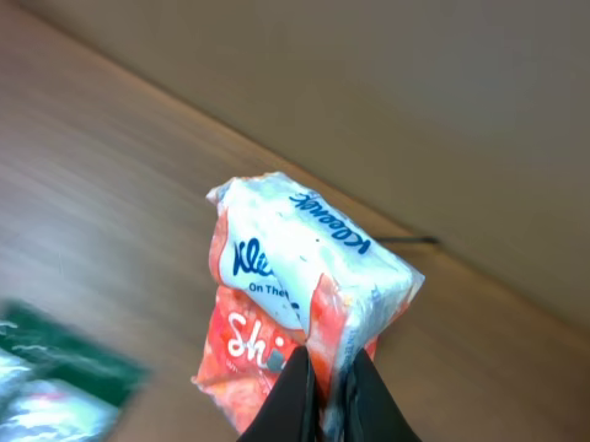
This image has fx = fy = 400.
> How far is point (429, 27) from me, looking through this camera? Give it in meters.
0.274 m
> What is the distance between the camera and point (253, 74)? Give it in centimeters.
40.8 cm
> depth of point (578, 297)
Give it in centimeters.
39.9 cm
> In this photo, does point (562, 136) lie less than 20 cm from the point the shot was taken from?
nope
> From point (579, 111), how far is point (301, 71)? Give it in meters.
0.231 m
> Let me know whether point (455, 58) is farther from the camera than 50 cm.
nope
